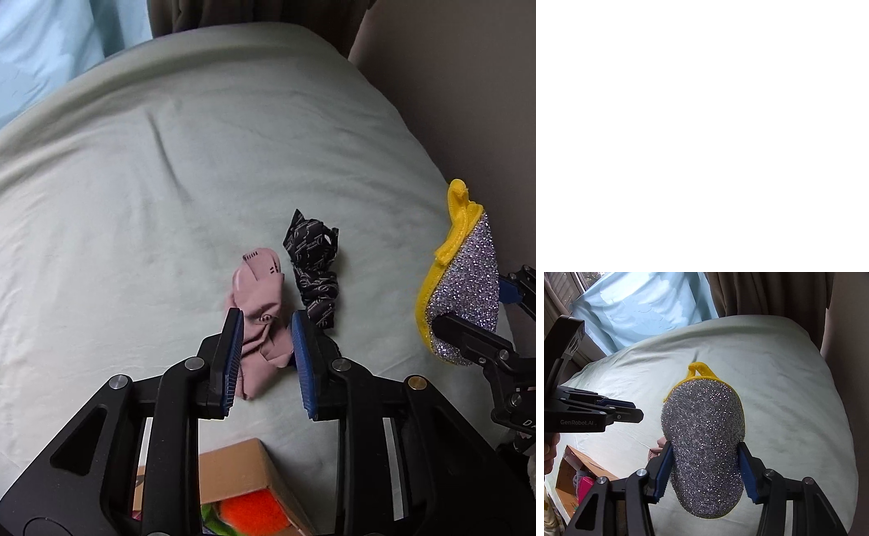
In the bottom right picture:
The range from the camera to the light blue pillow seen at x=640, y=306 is 28.4 inches.
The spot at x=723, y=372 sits 14.6 inches from the camera.
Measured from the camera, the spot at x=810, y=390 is 10.3 inches away.
